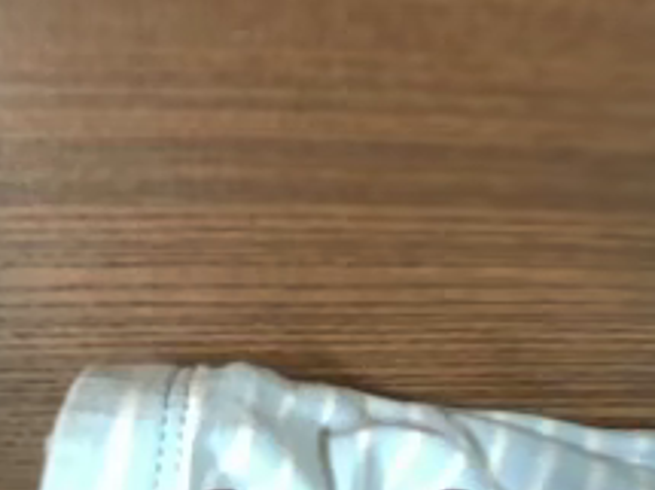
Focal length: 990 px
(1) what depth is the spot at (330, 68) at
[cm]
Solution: About 21.6 cm from the camera.
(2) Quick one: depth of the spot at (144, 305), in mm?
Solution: Roughly 212 mm from the viewpoint.
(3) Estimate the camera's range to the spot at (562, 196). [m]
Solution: 0.218 m from the camera.
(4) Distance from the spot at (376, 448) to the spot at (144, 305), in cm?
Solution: Around 5.9 cm, point to point.
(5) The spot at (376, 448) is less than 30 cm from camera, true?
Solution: Yes
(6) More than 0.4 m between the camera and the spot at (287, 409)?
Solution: No
